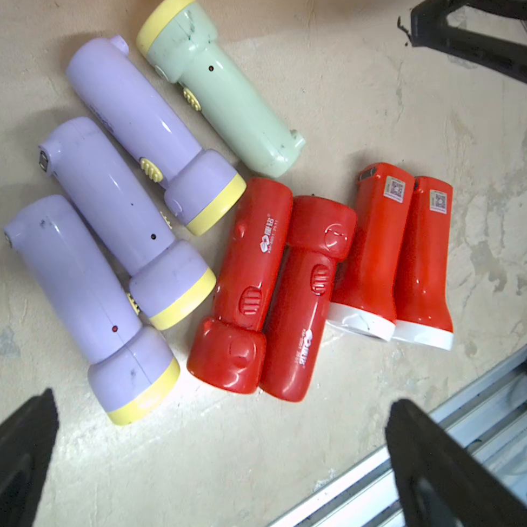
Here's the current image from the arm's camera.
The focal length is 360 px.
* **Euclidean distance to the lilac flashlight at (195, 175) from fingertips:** 135 millimetres
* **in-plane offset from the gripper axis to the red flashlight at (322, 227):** 60 millimetres right / 21 millimetres down
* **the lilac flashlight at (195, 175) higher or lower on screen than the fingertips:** higher
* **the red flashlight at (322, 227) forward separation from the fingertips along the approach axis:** 137 millimetres
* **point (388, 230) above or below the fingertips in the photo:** above
